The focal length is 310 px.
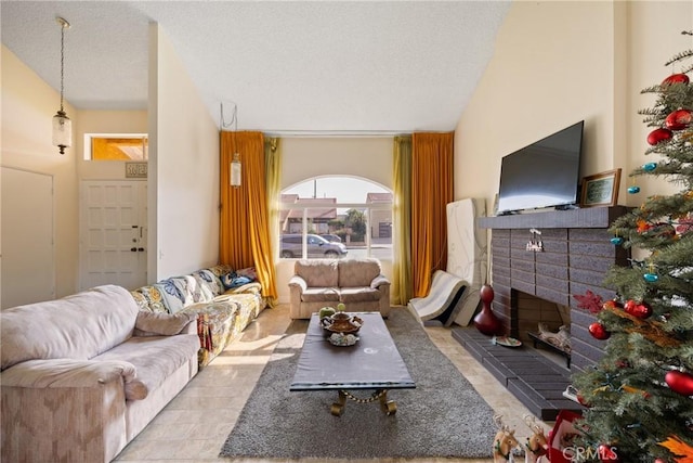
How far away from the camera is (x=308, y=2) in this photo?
318cm

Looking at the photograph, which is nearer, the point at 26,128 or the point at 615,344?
the point at 615,344

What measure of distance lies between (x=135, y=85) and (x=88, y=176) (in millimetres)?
1551

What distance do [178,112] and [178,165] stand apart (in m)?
0.63

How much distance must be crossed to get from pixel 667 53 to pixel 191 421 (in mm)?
3758

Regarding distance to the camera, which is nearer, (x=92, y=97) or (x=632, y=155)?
(x=632, y=155)

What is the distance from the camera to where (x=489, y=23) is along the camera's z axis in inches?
139

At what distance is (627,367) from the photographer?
1.27 meters

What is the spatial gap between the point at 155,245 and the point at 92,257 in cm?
212

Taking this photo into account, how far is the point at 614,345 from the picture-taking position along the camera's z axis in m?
1.26

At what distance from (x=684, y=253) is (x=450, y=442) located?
1544mm

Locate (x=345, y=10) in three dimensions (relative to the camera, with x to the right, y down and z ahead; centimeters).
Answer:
(-1, -231, 327)

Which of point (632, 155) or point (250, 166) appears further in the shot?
point (250, 166)

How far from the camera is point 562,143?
254 centimetres

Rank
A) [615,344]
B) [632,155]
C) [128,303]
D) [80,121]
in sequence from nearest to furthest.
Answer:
[615,344]
[632,155]
[128,303]
[80,121]

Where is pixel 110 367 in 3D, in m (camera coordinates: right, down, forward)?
(-1.32, 0.76, 1.76)

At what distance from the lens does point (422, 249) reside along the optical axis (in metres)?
5.21

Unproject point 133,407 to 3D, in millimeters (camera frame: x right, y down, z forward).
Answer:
(-1285, 1059, 1891)

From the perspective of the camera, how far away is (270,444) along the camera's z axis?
188 centimetres

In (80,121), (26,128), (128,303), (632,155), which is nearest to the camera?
(632,155)

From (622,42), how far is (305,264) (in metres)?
4.16

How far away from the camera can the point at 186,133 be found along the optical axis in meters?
3.99

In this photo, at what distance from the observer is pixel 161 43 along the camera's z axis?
336 centimetres
